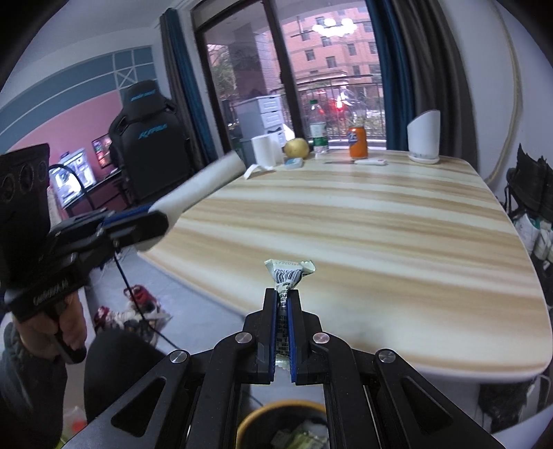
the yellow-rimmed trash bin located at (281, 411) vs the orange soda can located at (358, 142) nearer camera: The yellow-rimmed trash bin.
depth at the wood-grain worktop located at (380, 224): 12.7 inches.
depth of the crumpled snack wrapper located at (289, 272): 5.0 inches.
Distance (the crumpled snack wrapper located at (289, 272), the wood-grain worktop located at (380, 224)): 10.0 inches.
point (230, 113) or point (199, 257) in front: Point (199, 257).
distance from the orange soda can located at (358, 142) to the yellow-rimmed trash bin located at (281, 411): 30.1 inches.
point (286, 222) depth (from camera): 15.2 inches.
